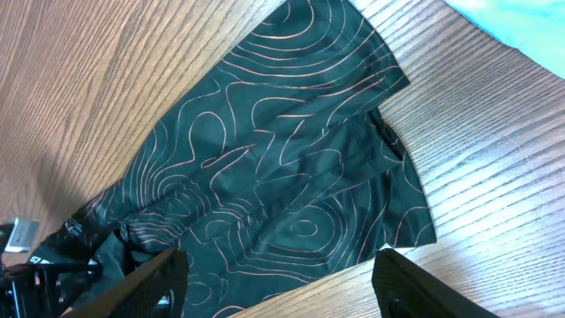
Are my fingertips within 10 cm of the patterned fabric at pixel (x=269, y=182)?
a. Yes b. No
b
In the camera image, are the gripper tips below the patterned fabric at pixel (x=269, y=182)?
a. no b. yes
b
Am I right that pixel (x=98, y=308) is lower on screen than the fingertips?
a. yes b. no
a
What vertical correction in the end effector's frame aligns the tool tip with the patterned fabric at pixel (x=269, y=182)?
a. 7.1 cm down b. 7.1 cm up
a
